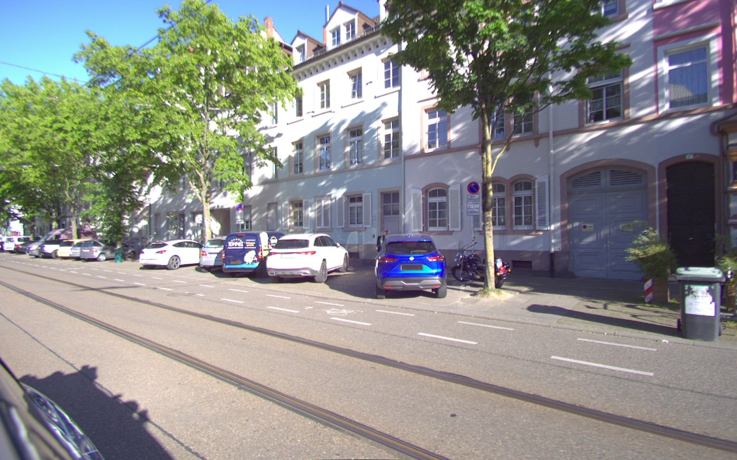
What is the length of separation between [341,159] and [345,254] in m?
5.70

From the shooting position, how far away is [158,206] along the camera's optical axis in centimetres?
3317

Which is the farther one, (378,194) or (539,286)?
(378,194)

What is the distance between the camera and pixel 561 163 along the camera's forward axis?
12.9m

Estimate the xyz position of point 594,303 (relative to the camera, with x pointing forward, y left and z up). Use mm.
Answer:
(8844, -5339, -1683)

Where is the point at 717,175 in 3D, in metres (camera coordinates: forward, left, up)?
(10.52, -9.76, 1.43)

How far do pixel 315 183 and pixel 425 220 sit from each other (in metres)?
6.99

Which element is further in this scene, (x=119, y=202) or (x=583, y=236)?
(x=119, y=202)

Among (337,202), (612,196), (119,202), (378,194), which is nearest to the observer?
(612,196)

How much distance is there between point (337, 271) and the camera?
1484 cm

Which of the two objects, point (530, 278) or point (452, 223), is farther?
point (452, 223)

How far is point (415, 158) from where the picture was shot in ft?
54.0

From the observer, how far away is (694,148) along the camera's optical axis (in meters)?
10.8

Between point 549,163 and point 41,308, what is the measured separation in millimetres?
15058

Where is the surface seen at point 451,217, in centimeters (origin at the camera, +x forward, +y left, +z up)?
(1535, -358, 44)

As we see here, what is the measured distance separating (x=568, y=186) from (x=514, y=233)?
2324 millimetres

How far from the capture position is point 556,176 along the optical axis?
13.0m

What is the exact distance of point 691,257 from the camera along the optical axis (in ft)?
35.6

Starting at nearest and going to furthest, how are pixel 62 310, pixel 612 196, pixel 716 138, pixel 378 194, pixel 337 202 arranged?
pixel 62 310, pixel 716 138, pixel 612 196, pixel 378 194, pixel 337 202

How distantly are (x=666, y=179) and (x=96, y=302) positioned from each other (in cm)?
1600

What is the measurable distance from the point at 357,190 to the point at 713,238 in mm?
12975

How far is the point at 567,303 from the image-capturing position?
8985mm

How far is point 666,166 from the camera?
36.4 ft
